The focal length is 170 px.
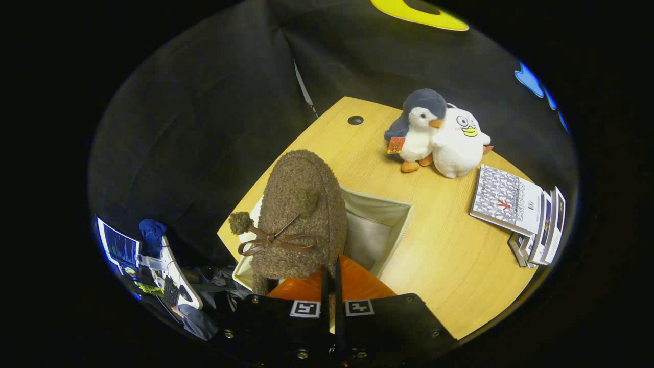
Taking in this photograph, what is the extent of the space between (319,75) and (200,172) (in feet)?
2.591

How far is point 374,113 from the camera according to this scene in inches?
21.45

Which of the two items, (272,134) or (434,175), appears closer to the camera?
(434,175)

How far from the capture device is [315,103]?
876mm

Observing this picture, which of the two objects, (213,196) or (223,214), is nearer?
(213,196)

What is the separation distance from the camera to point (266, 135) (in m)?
0.797

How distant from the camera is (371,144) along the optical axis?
474 mm

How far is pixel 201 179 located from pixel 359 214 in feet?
2.518

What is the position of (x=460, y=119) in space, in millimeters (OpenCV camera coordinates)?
(287, -182, 256)

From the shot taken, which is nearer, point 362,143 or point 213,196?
point 362,143

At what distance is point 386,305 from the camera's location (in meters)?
0.060

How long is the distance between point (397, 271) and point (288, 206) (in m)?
0.306

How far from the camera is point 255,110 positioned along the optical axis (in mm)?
660

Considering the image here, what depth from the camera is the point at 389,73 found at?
0.418 metres

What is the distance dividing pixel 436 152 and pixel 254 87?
78.3 cm

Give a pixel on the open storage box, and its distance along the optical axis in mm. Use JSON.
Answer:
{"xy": [393, 214], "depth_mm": 258}

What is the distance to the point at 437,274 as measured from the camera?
273 mm

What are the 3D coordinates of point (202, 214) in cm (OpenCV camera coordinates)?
(-72.5, 15.2, 73.4)
